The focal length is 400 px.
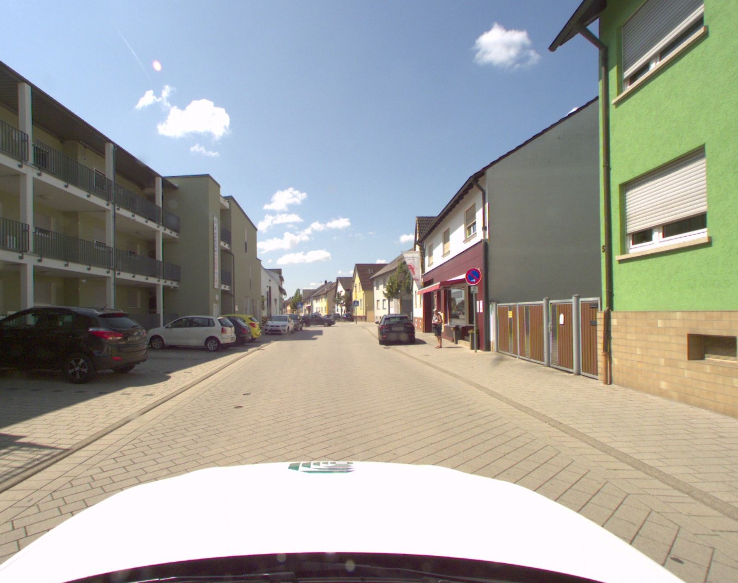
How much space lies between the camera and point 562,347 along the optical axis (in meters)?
10.2

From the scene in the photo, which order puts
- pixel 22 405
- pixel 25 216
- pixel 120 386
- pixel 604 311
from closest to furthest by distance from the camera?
pixel 22 405 < pixel 120 386 < pixel 604 311 < pixel 25 216

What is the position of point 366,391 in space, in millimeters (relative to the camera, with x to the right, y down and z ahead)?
(-107, 1865, 7504)

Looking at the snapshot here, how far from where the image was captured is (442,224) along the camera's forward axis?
76.6 ft

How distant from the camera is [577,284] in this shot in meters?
15.3

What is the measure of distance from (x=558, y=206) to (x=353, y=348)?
9.36m

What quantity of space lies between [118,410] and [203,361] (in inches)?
249

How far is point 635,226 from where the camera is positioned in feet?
26.0

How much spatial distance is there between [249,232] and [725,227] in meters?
32.0

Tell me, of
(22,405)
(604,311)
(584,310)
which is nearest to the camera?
(22,405)

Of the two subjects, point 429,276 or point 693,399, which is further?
point 429,276

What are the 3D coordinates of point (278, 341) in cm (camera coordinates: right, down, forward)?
(-528, 282, 2207)

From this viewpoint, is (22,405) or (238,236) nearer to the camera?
(22,405)

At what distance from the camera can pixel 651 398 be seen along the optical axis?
274 inches

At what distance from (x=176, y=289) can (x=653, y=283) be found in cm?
2358

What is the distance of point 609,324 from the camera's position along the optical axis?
8.32 metres

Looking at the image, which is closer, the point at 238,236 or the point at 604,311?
the point at 604,311

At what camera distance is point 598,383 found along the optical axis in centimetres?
834

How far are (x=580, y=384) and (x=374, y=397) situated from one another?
4.14 m

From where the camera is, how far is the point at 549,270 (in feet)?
50.3

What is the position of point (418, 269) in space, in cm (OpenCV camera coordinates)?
(322, -147, 2900)

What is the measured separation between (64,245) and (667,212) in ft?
68.8

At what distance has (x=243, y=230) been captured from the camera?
32143mm
